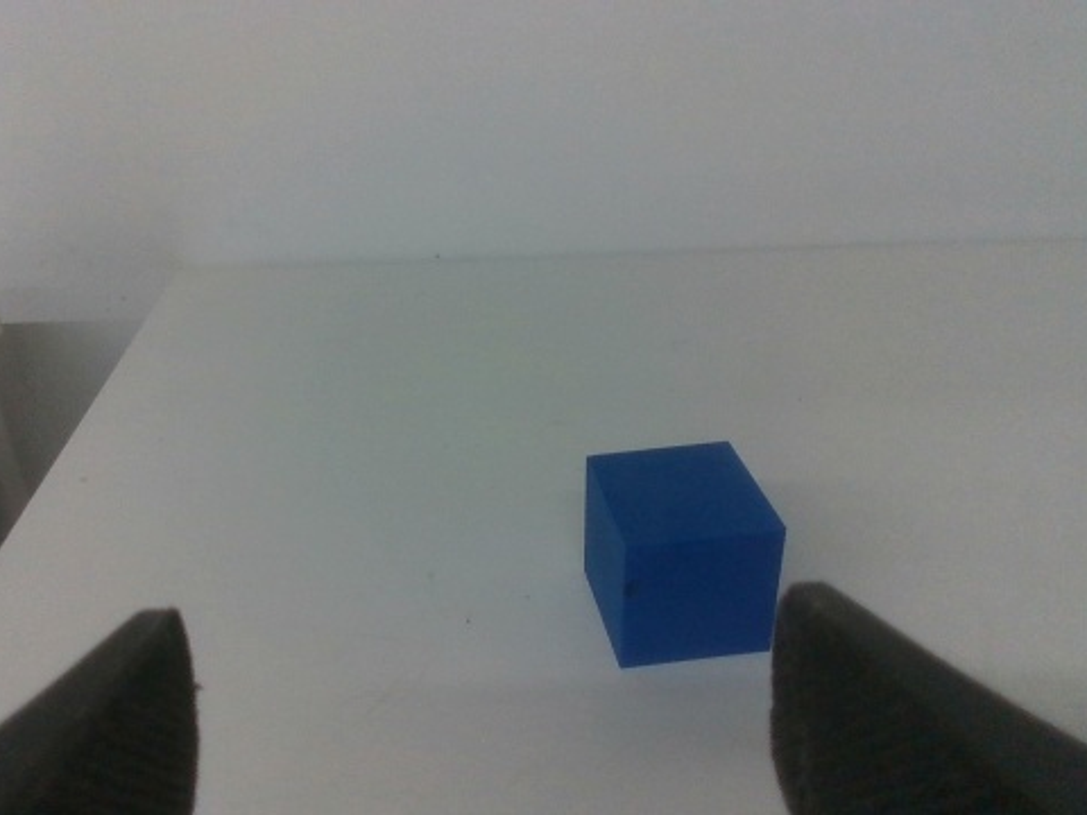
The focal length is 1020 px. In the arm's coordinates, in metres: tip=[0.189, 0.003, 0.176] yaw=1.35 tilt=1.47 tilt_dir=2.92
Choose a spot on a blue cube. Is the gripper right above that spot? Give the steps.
Blue cube: at (680, 519)
Where the gripper would land: below the picture
Offset right in the picture ~ 0.059 m
Offset up in the picture ~ 0.169 m
Picture right, in the arm's axes = (cos(yaw), sin(yaw)) = (cos(1.35), sin(1.35)) = (0.219, 0.976)
Picture up, in the arm's axes = (-sin(yaw), cos(yaw)) = (-0.976, 0.219)
Move = offset right * picture right + offset up * picture up = 0.059 * (0.219, 0.976) + 0.169 * (-0.976, 0.219) = (-0.152, 0.095) m
Target = tip + move = (0.189, 0.003) + (-0.152, 0.095) = (0.037, 0.098) m
Distance to move = sqrt((-0.152)**2 + 0.095**2) = 0.179 m
Lined up (within 0.02 m)? 0.179 >= 0.02, so no
